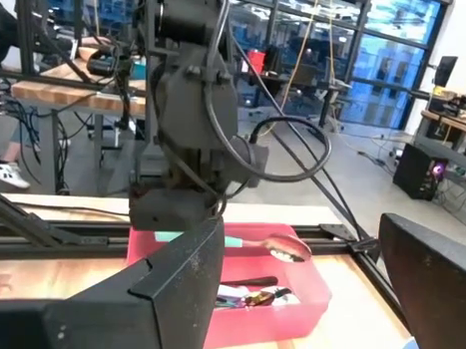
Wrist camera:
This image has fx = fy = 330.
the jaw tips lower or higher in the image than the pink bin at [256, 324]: higher
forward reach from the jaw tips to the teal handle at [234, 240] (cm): 37.1
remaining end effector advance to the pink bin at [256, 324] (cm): 20.5
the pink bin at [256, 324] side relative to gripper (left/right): left
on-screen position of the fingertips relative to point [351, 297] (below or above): above
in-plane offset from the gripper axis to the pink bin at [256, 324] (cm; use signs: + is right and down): -3.8, 24.7
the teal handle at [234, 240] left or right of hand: left
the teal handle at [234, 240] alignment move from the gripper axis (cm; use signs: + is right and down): -8.5, 23.3
